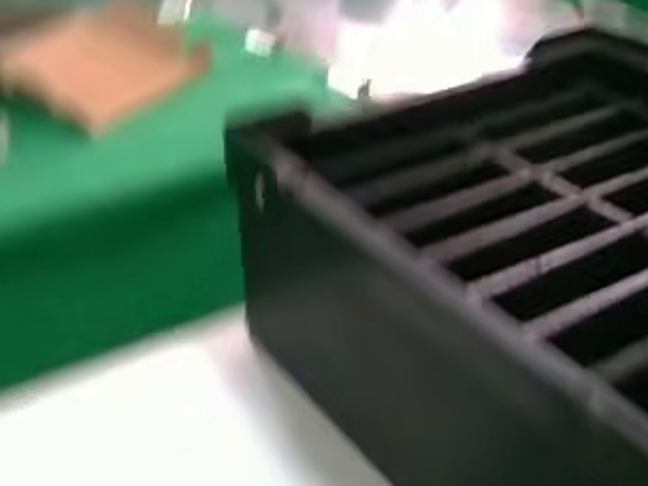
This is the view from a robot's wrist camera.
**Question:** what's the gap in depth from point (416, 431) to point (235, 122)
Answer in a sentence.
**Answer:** The distance from the camera to point (235, 122) minus the distance to point (416, 431) comes out to 7.2cm.

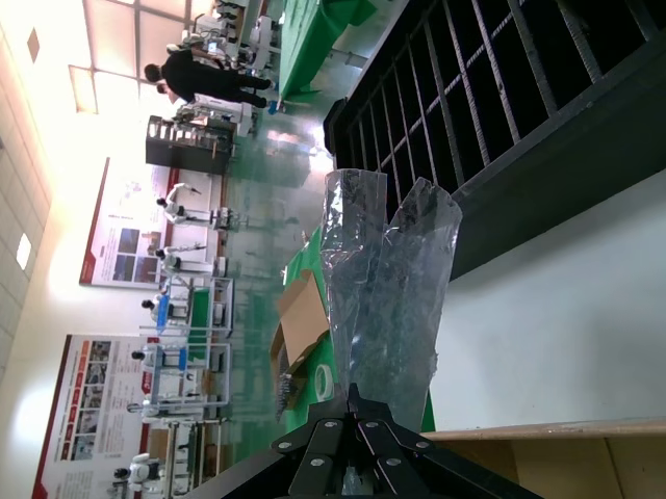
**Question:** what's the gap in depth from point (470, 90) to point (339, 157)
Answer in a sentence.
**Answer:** The distance from the camera to point (339, 157) minus the distance to point (470, 90) comes out to 27.1cm.

